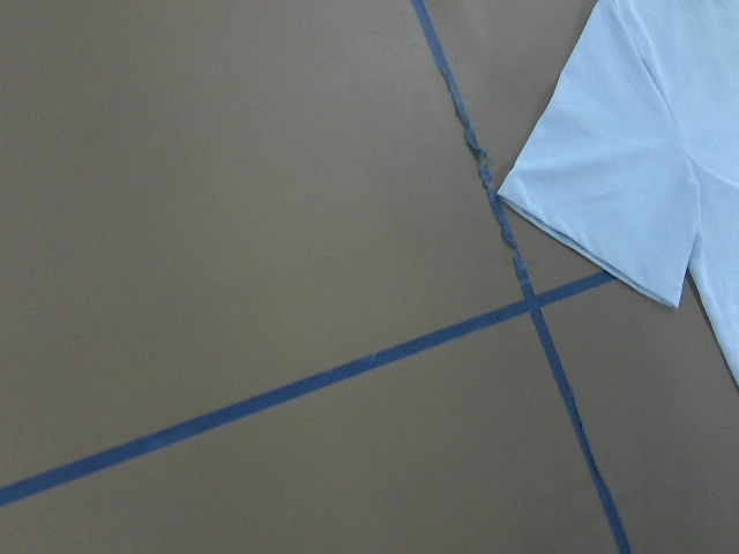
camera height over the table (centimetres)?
37.4 cm
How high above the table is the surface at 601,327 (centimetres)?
0.0 cm
